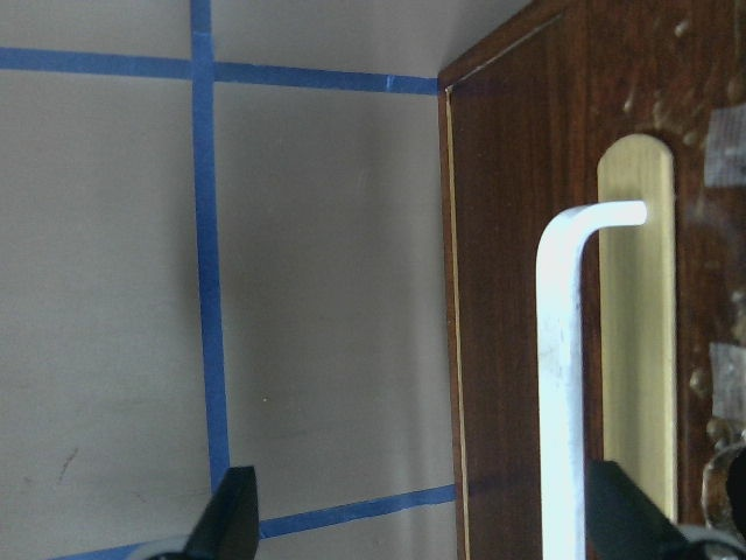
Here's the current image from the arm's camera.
Q: What is the forward (approach-axis) distance from the jaw tips to the white handle at pixel [565, 233]?
A: 0.5 inches
Q: What's the left-right and up-down distance between where the gripper is pointing and the white handle at pixel [565, 233]?
A: Right: 1.8 inches, then up: 2.8 inches
